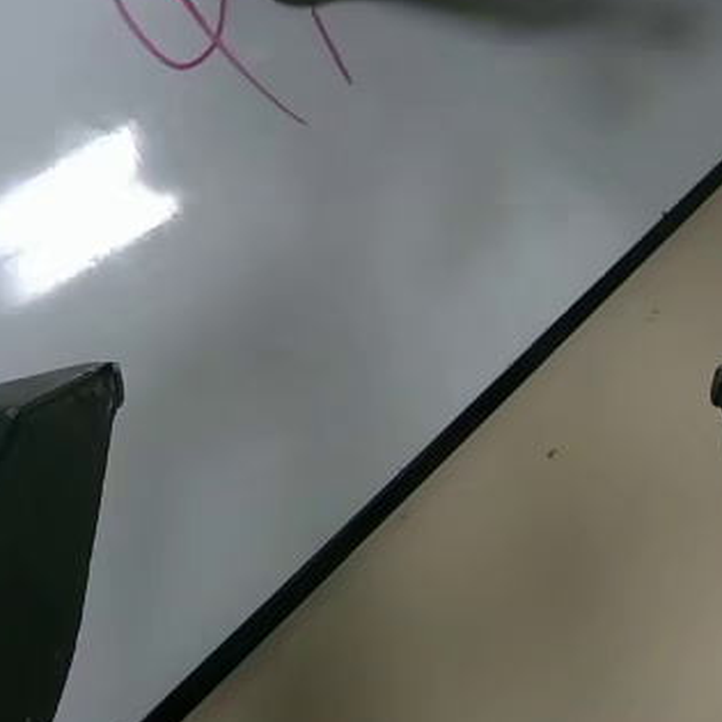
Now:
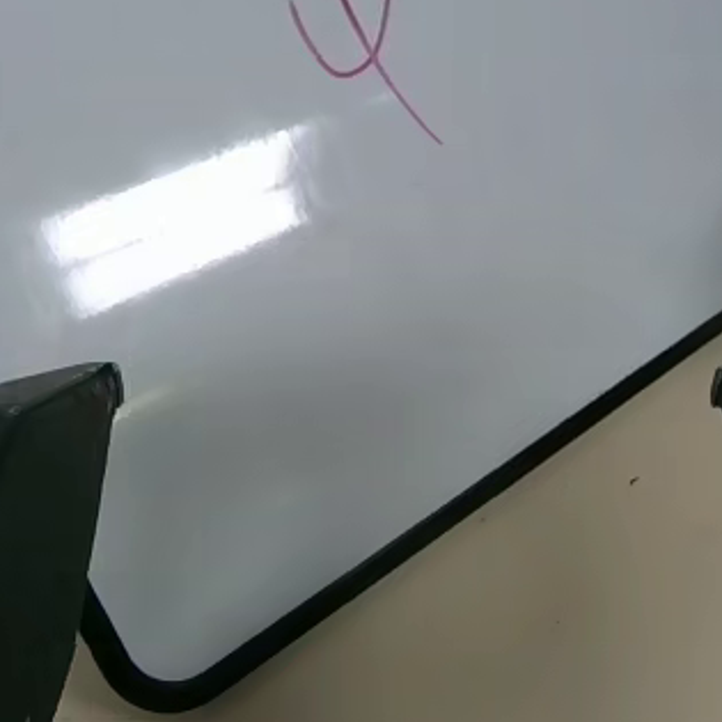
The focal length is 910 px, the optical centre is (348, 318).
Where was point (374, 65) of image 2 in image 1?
[219, 50]
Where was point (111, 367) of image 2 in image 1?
on the gripper
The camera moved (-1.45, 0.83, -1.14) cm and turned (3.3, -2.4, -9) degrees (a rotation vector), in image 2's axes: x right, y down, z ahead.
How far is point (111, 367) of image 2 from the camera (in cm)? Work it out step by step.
In image 1: it moves with the camera, so can't triangulate
Depth ≈ 11.1 cm
